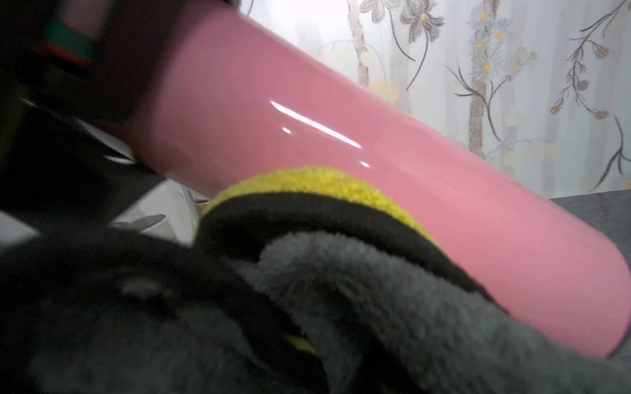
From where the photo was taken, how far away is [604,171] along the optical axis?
20.10 inches

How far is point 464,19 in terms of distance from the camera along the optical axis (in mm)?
491

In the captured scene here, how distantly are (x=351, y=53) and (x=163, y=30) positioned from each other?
57.8 centimetres

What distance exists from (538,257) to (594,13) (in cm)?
71.7

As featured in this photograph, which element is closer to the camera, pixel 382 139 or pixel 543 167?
pixel 382 139

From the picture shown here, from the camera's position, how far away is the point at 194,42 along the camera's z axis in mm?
69

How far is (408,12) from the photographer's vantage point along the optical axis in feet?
1.672

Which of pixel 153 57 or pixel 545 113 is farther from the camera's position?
pixel 545 113

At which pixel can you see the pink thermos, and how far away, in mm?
(347,153), 73 mm

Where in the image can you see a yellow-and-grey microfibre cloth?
(311, 188)

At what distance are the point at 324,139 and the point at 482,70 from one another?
0.625 meters

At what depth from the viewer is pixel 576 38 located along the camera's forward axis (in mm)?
458

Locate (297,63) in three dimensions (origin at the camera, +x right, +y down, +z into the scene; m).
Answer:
(-0.006, -0.041, 0.077)

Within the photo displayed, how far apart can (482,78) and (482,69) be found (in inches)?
0.66

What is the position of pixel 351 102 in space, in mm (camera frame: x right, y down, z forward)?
(12, -29, 77)

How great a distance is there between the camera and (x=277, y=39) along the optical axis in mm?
79

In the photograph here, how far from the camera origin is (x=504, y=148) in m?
0.544

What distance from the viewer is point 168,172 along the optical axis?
0.271ft
